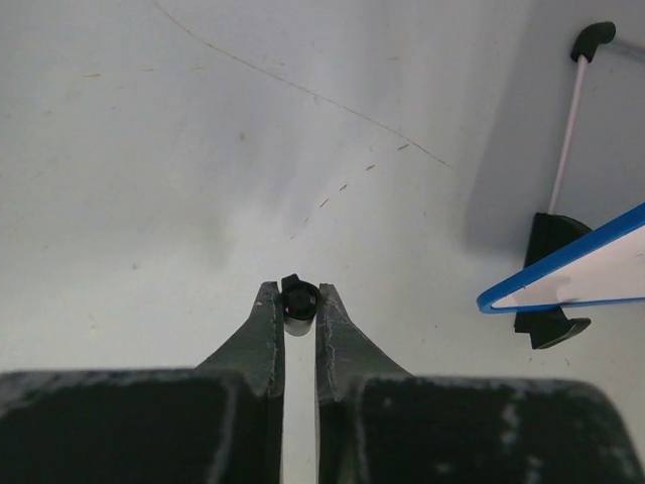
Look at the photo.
Estimate the camera's range to the spot at pixel x=100, y=262. Tell me briefly.
About 6.0 inches.
Estimate the camera's range to the small black cap at x=297, y=296. Tell me briefly.
Close to 5.0 inches.
How far does the spot at pixel x=292, y=365 lie from the point of view of this shot? Tell me briefly.
Roughly 7.8 inches from the viewpoint.
Please identify which of the spot at pixel x=237, y=129 and the spot at pixel x=299, y=410 is nearest the camera. Answer in a sentence.
It's the spot at pixel x=237, y=129.
